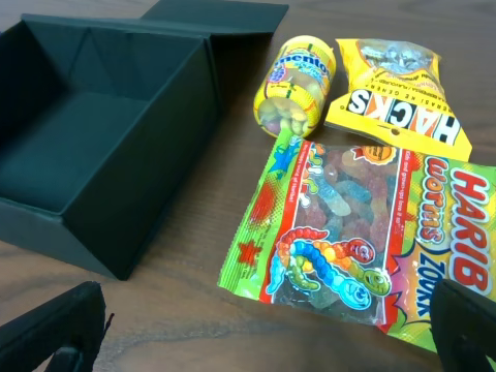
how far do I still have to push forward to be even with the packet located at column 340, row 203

about 121mm

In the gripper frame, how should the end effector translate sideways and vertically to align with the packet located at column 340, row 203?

right: 50mm, then down: 30mm

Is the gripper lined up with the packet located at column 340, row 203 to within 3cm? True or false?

false

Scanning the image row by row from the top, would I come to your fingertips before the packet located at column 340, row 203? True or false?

false

